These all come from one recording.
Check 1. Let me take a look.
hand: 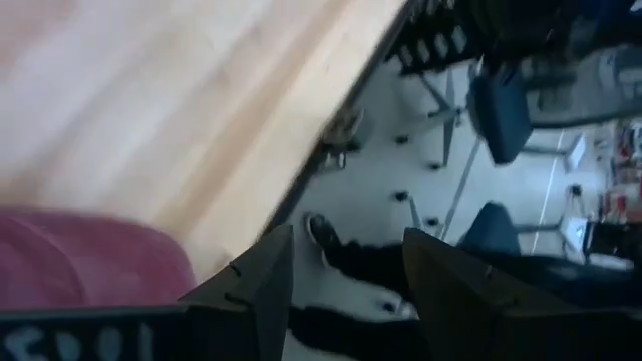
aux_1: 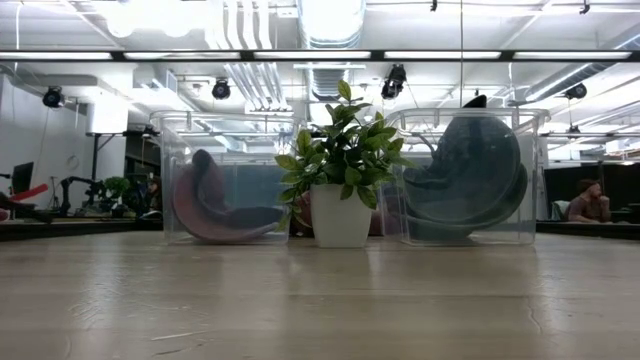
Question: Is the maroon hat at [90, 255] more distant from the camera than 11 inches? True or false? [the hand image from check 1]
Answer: False.

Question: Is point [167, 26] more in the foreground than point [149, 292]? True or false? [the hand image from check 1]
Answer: False.

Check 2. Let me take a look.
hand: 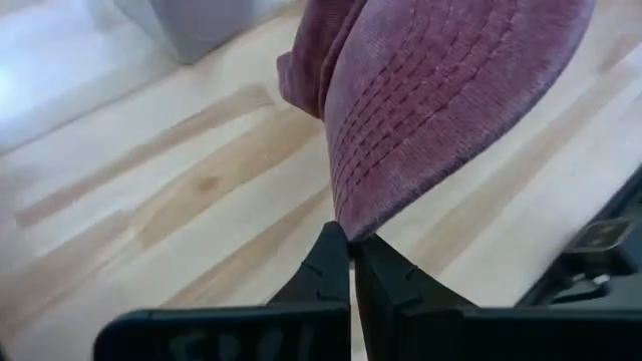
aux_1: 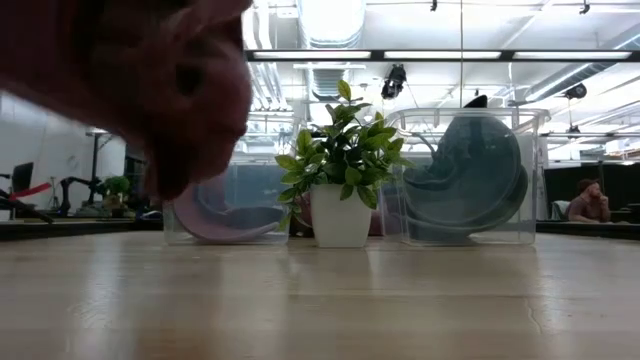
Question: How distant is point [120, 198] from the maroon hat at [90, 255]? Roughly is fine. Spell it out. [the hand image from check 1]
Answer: Two inches.

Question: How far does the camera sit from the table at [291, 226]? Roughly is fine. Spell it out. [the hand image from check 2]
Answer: Eleven inches.

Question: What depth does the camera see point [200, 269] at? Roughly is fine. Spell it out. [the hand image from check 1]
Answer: Twelve inches.

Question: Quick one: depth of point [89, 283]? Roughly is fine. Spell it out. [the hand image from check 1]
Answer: Eight inches.

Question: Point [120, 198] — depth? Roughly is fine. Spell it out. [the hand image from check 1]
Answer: Ten inches.

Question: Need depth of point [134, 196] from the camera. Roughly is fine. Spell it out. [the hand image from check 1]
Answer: Ten inches.

